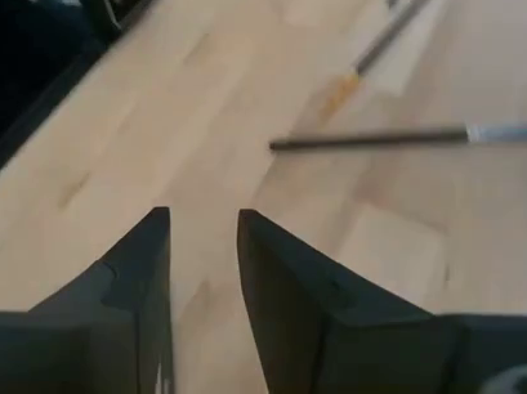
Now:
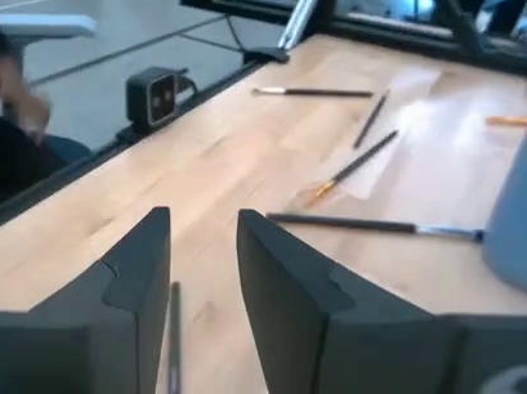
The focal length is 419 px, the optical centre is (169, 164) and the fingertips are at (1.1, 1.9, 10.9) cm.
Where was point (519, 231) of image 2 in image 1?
out of view
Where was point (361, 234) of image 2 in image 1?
[393, 154]
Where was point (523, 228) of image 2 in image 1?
out of view
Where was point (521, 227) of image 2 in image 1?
out of view
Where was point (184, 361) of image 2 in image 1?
[178, 348]
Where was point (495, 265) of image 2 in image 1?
out of view
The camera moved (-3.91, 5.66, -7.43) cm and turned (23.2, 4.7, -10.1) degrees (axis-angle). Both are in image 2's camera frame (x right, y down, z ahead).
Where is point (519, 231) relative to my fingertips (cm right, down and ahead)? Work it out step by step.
Same point in image 1: out of view, so can't triangulate
Depth: about 24.4 cm
Right of the camera: about 20.7 cm
Down from the camera: about 3.9 cm
Offset = (right, down, depth) - fingertips = (20.7, 3.9, 24.4) - (1.1, 1.9, 10.9) = (19.6, 2.0, 13.5) cm
Is that point where the fingertips would close? no
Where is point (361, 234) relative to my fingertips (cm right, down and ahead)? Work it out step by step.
Same point in image 1: (393, 154)
Lens distortion: small
Corrected for the turn = (393, 154) rotated by (-23.2, -4.7, 10.1) degrees = (352, 368)
Shift in y = 368 - 234 = 134 px
Pixels from centre = 368 - 164 = 204 px
Depth = (focal length * move down - pixels from centre * move ahead) / shift = (419 * 5.66 - 204 * (-7.43)) / 134 = (2371.54 - (-1515.72)) / 134 = 3887.26 / 134 = 29.0 cm
Right of the camera = (x - centre x) * depth / focal length = (361 - 169) * 29.0 / 419 = 13.3 cm
Down from the camera = (y - centre y) * depth / focal length = (234 - 164) * 29.0 / 419 = 4.8 cm
Offset = (right, down, depth) - fingertips = (13.3, 4.8, 29.0) - (1.1, 1.9, 10.9) = (12.2, 2.9, 18.1) cm
Is that point where the fingertips would close? no
